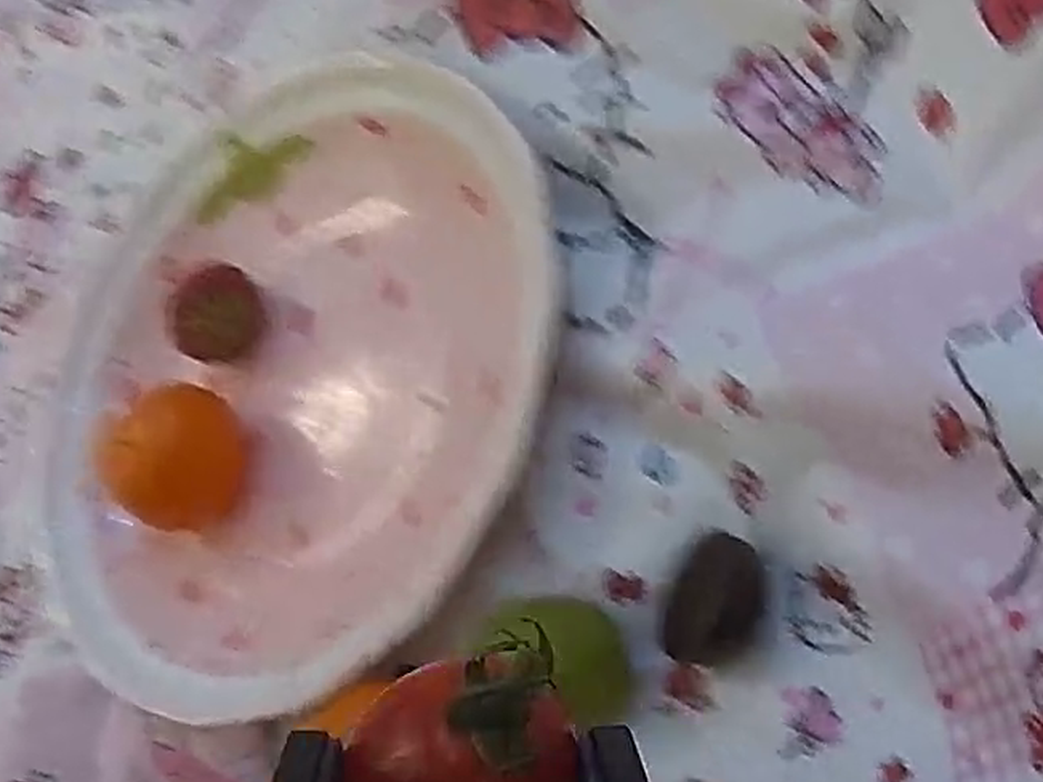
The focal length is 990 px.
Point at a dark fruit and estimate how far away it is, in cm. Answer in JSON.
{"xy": [712, 593], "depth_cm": 18.4}
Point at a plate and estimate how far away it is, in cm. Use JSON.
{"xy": [452, 342], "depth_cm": 25.9}
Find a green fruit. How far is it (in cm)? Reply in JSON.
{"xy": [588, 654], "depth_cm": 19.4}
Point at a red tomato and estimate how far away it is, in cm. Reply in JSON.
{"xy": [460, 774], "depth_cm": 11.3}
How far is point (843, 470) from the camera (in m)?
0.176
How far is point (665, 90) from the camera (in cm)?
22.4
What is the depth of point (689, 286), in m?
0.209
